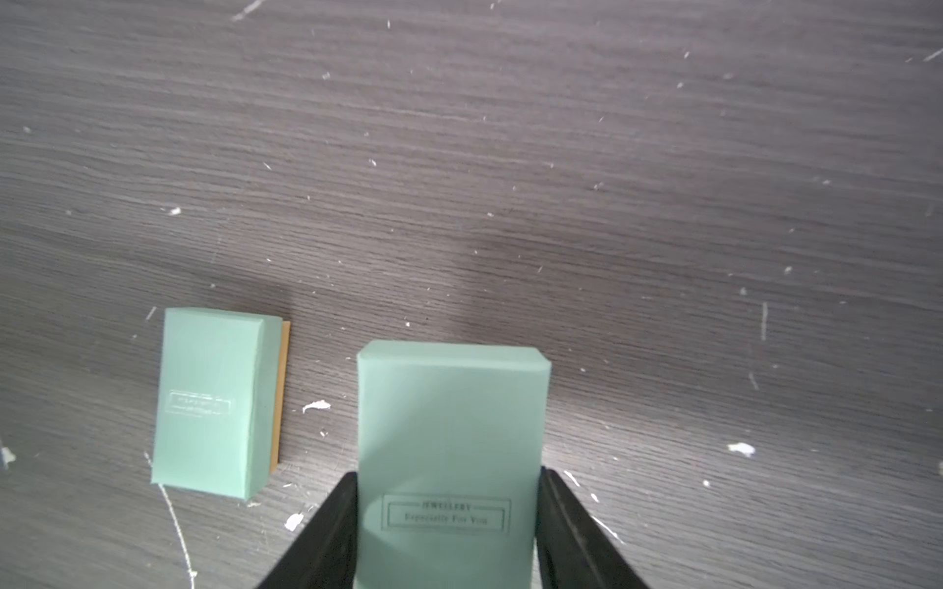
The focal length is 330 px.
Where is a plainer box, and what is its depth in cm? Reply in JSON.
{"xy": [453, 401], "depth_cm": 8.1}
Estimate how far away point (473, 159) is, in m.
0.172
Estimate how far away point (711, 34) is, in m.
0.159
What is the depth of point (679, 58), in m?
0.160
